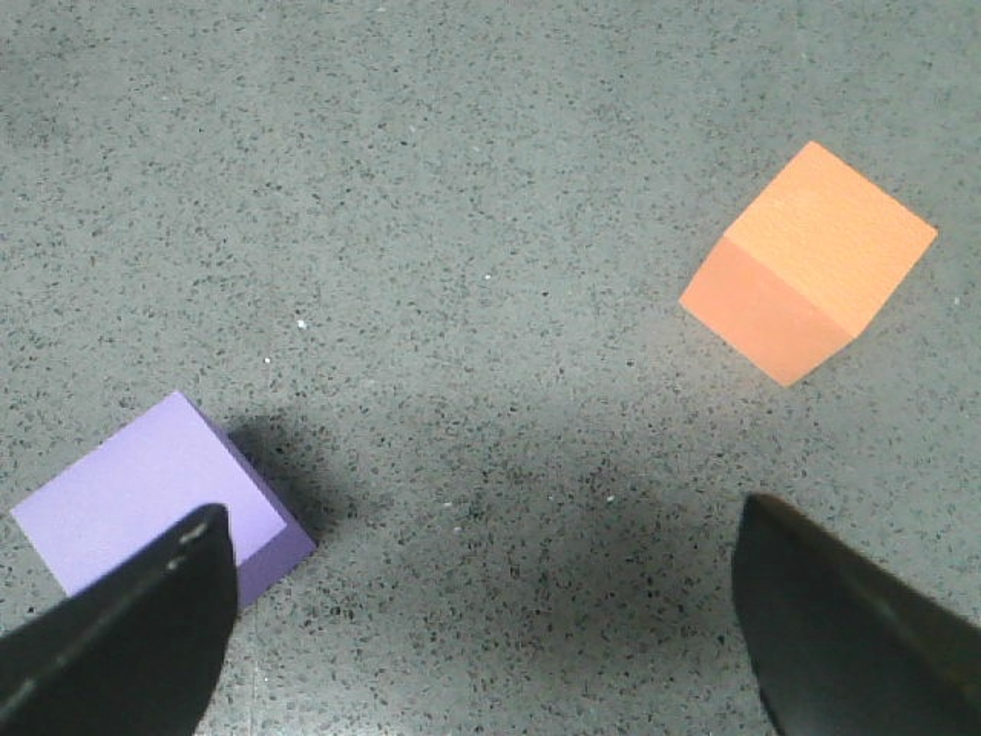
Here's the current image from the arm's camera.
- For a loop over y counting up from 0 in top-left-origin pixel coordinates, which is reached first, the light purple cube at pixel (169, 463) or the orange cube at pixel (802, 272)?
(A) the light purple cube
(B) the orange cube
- (B) the orange cube
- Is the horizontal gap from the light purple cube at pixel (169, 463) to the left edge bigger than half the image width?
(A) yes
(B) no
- (B) no
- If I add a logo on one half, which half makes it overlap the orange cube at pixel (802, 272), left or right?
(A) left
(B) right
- (B) right
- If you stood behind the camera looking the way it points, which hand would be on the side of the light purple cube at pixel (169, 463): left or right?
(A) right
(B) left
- (B) left
